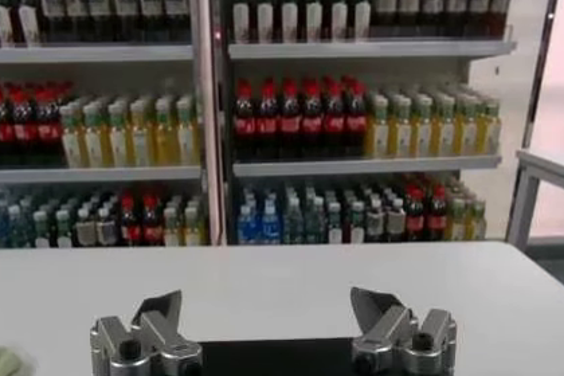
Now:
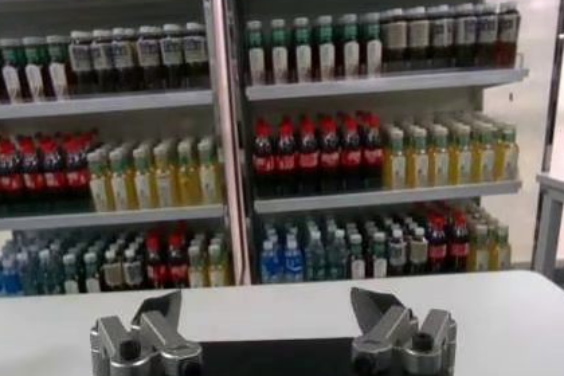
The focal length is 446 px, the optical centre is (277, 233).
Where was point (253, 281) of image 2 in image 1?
[229, 245]
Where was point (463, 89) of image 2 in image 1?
[450, 59]
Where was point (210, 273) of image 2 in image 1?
[186, 235]
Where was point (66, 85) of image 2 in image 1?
[37, 31]
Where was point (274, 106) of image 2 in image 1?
[257, 67]
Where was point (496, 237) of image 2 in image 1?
[472, 211]
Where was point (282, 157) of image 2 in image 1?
[264, 120]
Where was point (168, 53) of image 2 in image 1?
[148, 2]
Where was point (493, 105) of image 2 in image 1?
[479, 78]
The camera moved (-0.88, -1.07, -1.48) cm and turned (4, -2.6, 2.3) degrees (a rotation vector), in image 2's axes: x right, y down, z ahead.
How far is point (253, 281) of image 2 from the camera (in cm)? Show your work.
Match in image 1: (229, 245)
Lens distortion: small
Without the rotation = (229, 245) rotated by (-4, 2.6, -2.3) degrees = (250, 278)
Shift in x = 250 - 253 = -3 px, too small to triangulate
Depth: about 150.5 cm
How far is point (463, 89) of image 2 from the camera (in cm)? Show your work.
Match in image 1: (450, 59)
Lens distortion: small
Without the rotation = (450, 59) rotated by (-4, 2.6, -2.3) degrees = (463, 84)
Shift in y = 84 - 89 = -5 px, too small to triangulate
Depth: about 172.1 cm
